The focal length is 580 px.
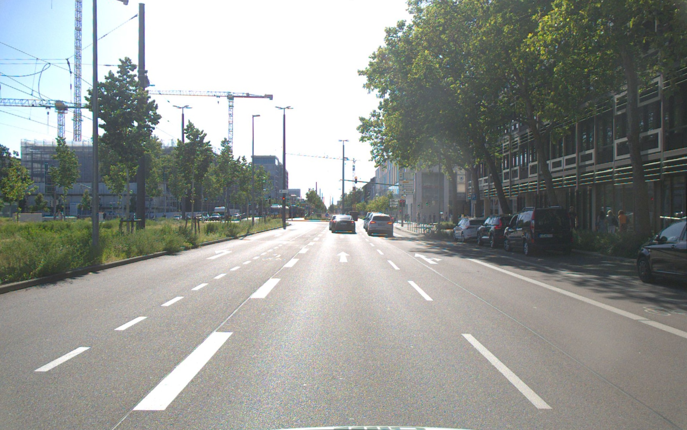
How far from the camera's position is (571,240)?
22.4 metres

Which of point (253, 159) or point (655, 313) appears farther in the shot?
point (253, 159)

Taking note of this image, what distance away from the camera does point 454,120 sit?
30546 mm

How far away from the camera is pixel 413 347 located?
658 centimetres

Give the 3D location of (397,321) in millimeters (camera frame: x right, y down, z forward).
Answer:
(673, 1456, 8034)

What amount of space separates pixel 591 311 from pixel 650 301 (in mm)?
2168

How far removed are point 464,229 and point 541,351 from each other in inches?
1148

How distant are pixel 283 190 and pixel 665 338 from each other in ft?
226

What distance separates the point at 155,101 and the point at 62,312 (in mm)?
13122

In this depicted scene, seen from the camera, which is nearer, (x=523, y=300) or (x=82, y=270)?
(x=523, y=300)

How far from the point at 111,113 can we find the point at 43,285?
32.3 feet

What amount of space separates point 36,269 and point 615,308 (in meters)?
11.0

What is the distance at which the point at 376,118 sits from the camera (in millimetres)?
52997

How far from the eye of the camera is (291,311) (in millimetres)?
8801

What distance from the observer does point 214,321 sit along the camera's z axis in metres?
7.91

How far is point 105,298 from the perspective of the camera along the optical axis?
9610 millimetres

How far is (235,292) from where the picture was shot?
1072cm

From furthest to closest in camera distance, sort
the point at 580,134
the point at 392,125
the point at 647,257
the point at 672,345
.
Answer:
the point at 392,125 → the point at 580,134 → the point at 647,257 → the point at 672,345

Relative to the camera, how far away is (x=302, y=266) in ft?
53.1

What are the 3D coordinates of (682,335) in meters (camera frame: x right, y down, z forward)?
(4.41, 1.56, 7.65)

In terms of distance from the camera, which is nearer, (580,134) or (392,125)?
(580,134)

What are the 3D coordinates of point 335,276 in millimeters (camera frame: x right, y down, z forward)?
(-329, 1450, 13470)

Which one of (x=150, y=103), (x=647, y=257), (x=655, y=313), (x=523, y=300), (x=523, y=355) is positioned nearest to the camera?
(x=523, y=355)
